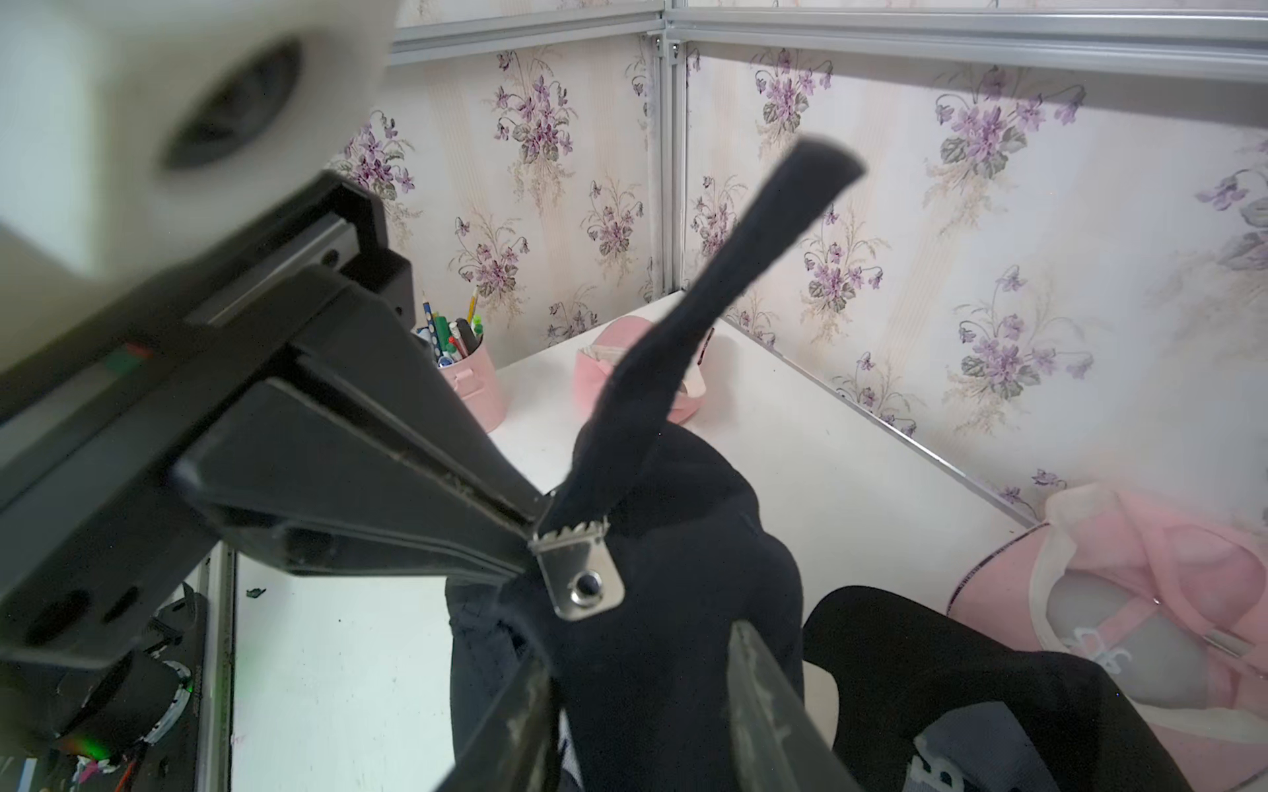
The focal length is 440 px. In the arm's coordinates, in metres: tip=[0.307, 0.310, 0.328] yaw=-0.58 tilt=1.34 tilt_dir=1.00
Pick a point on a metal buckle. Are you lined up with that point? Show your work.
Metal buckle: pixel (588, 559)
Going straight down, the gripper lands: below the picture
Offset right in the picture ≈ -0.010 m
Offset up in the picture ≈ 0.011 m
Picture right, in the arm's axes = (cos(yaw), sin(yaw)) = (cos(-0.58), sin(-0.58)) = (0.836, -0.548)
Picture up, in the arm's axes = (-sin(yaw), cos(yaw)) = (0.548, 0.836)
Move = offset right · picture right + offset up · picture up = -0.010 · (0.836, -0.548) + 0.011 · (0.548, 0.836) = (-0.002, 0.015) m
New position = tip + move = (0.307, 0.310) + (-0.002, 0.015) = (0.305, 0.325) m
Distance to move = √((-0.002)² + 0.015²) = 0.015 m
Lined up (within 0.02 m)? 0.015 < 0.02, so yes
